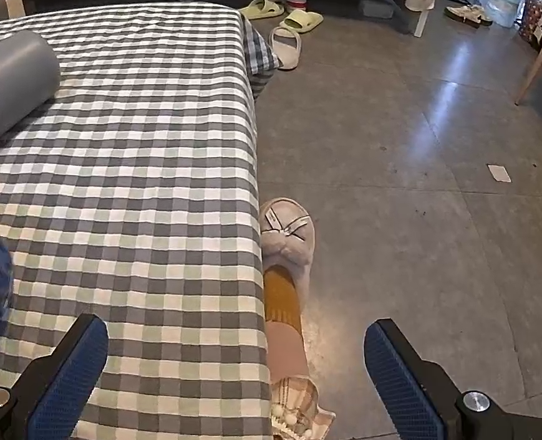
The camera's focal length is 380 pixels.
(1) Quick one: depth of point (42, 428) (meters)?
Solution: 0.06 m
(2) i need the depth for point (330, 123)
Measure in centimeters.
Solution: 112 cm
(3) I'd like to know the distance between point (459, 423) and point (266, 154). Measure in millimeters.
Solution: 974 mm
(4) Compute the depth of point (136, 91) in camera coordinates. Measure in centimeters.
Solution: 31 cm
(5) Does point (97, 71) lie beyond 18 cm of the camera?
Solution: yes
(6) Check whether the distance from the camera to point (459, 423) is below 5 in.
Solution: yes
